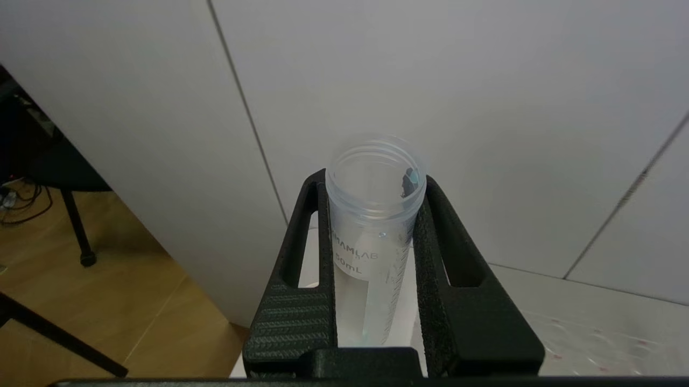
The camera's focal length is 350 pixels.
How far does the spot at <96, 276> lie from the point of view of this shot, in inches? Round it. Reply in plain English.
Along the camera's viewing axis, the spot at <96, 276> is 60 in out.

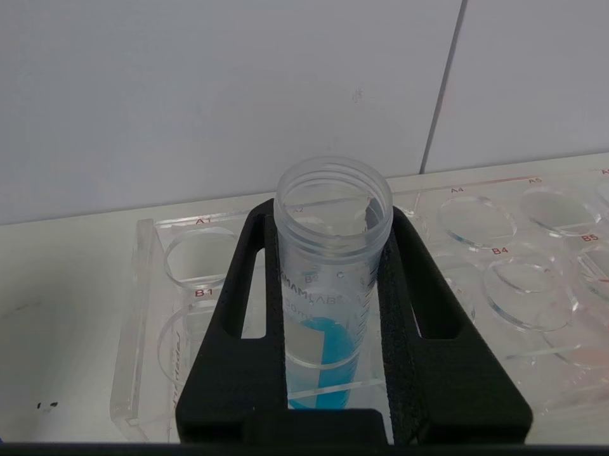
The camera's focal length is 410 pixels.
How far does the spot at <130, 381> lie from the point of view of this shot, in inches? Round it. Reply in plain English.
Along the camera's viewing axis, the spot at <130, 381> is 8 in out.

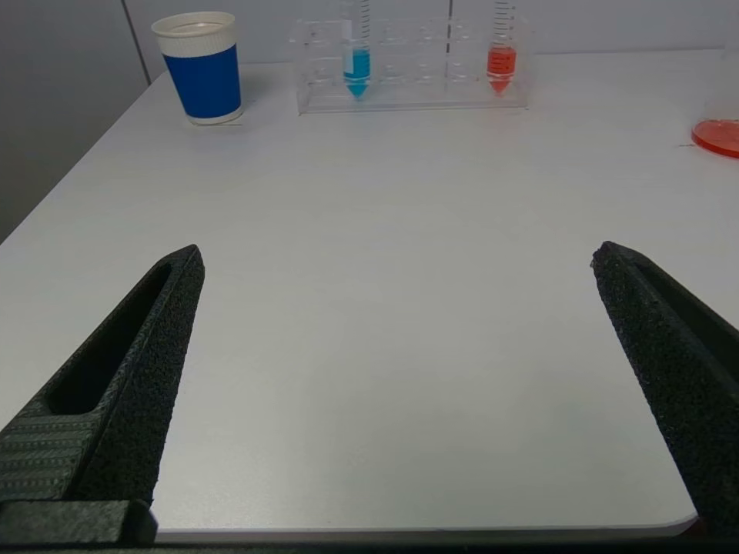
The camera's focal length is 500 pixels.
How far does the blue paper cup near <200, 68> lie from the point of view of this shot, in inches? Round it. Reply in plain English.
Along the camera's viewing axis, the blue paper cup near <200, 68> is 19 in out.

